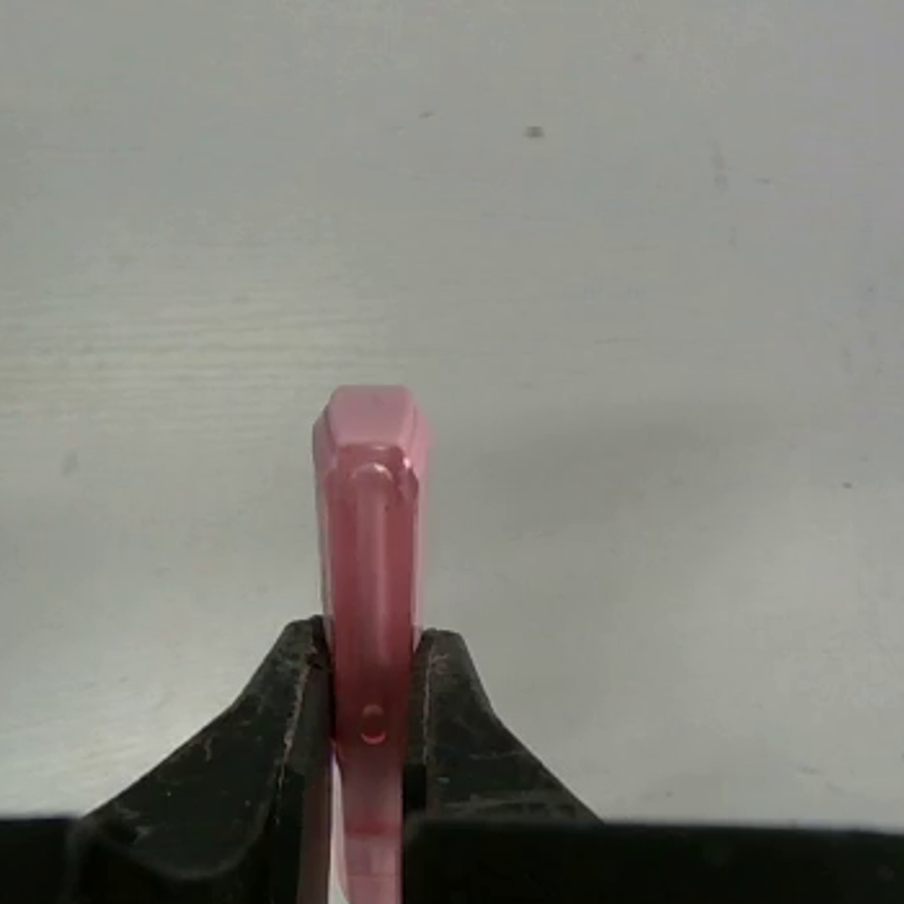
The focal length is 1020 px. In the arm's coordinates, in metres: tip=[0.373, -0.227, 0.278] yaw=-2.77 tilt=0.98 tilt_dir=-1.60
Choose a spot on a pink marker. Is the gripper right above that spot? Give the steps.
Pink marker: pixel (373, 432)
Spot straight below the gripper: (55, 572)
Offset right in the image: about -0.014 m (as if seen from straight overhead; perspective puts the point's pixel right of the landing spot)
Offset up in the image: about 0.030 m
Image right, in the arm's axes = (cos(yaw), sin(yaw)) = (cos(-2.77), sin(-2.77)) = (-0.932, -0.363)
Image up, in the arm's axes = (-sin(yaw), cos(yaw)) = (0.363, -0.932)
Move = offset right * image right + offset up * image up = -0.014 * (-0.932, -0.363) + 0.030 * (0.363, -0.932) = (0.024, -0.023) m
Goal = tip + move = (0.373, -0.227) + (0.024, -0.023) = (0.397, -0.250) m
Distance to move = sqrt(0.024^2 + (-0.023)^2) = 0.033 m
Lined up (within 0.02 m)? 0.033 >= 0.02, so no
